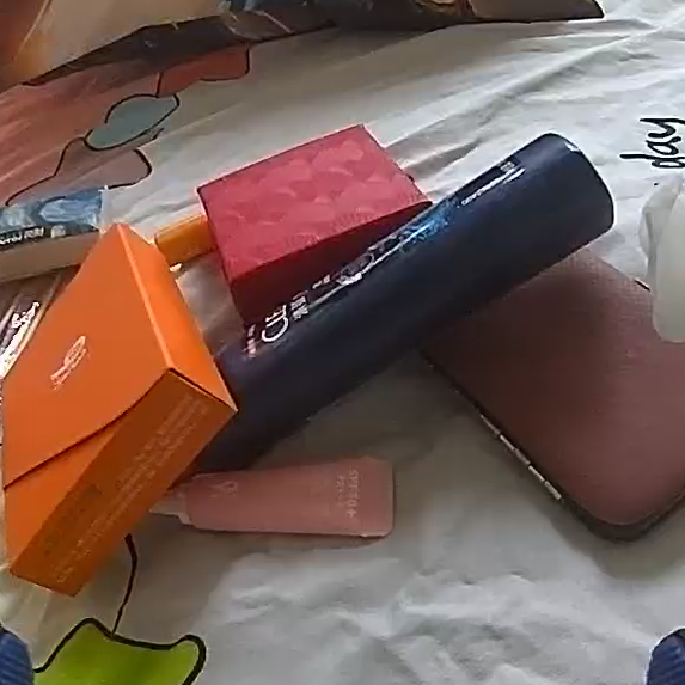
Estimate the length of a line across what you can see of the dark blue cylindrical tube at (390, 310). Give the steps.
Real size: about 2.9 cm
Endpoints: (356, 258), (416, 351)
Size in pixels = sqrt((416 - 356)^2 + (351 - 258)^2) = 111 px
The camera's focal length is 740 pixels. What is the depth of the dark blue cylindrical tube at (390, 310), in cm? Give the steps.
Depth = focal length * real size / size in pixels = 740 * 2.9 / 111 = 19.3 cm
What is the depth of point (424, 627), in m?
0.172
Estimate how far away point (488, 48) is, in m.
0.346
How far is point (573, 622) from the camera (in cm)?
16.3
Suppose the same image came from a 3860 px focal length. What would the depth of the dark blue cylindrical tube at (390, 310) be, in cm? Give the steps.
Depth = focal length * real size / size in pixels = 3860 * 2.9 / 111 = 100.8 cm
